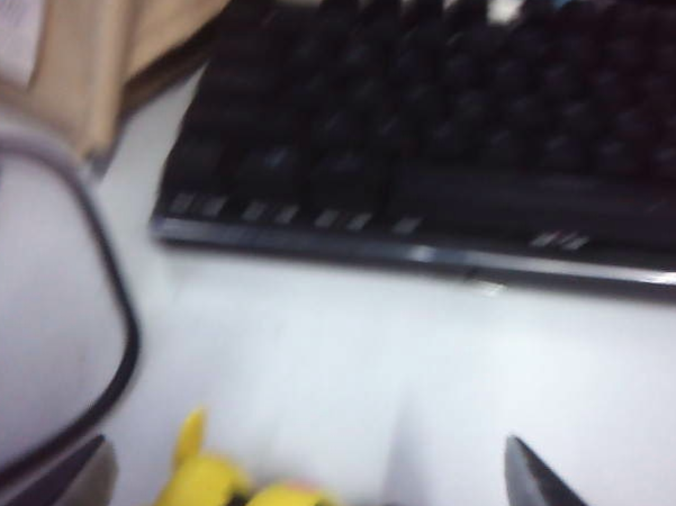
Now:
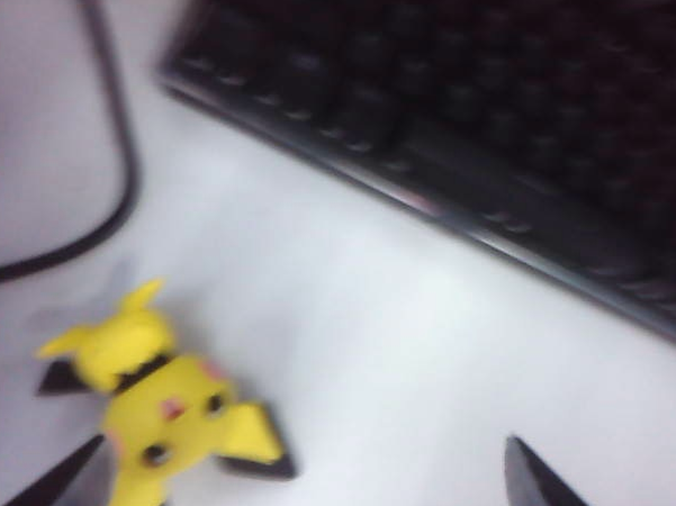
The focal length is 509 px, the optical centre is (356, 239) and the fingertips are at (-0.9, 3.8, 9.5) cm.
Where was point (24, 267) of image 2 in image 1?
[29, 461]
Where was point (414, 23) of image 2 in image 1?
[377, 92]
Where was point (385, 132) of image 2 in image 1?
[373, 193]
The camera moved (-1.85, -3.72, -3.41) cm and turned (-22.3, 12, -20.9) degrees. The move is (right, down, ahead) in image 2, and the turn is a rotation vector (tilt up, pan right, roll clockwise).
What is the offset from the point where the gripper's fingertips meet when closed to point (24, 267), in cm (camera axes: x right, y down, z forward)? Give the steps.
In image 1: (29, 461)
Lens distortion: small
Corrected for the turn = (29, 461) rotated by (22.3, -12, 20.9) degrees = (-157, 108)
Disparity in x = -157 - 24 = -181 px
Pixels from centre = -157 - 356 = -513 px
Depth = (focal length · move right - pixels from centre · move ahead) / disparity = (509 · (-1.85) - (-513) · (-3.41)) / (-181) = (-941.65 - 1749.33) / (-181) = -2690.98 / (-181) = 14.9 cm
Right of the camera = (x - centre x) · depth / focal length = (24 - 356) · 14.9 / 509 = -9.7 cm
Down from the camera = (y - centre y) · depth / focal length = (267 - 239) · 14.9 / 509 = 0.8 cm
Offset = (right, down, depth) - fingertips = (-9.7, 0.8, 14.9) - (-0.9, 3.8, 9.5) = (-8.8, -3.0, 5.4) cm
Between the fingers? no
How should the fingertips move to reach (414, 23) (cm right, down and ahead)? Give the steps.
In image 1: (377, 92)
Lens distortion: small
Corrected for the turn = (377, 92) rotated by (22.3, -12, 20.9) degrees = (368, -159)
Disparity in y = -159 - 23 = -182 px
Pixels from centre = -159 - 239 = -398 px
Depth = (focal length · move down - pixels from centre · move ahead) / disparity = (509 · (-3.72) - (-398) · (-3.41)) / (-182) = (-1893.48 - 1357.18) / (-182) = -3250.66 / (-182) = 17.9 cm
Right of the camera = (x - centre x) · depth / focal length = (414 - 356) · 17.9 / 509 = 2.0 cm
Down from the camera = (y - centre y) · depth / focal length = (23 - 239) · 17.9 / 509 = -7.6 cm
Offset = (right, down, depth) - fingertips = (2.0, -7.6, 17.9) - (-0.9, 3.8, 9.5) = (2.9, -11.4, 8.4) cm
Between the fingers? no
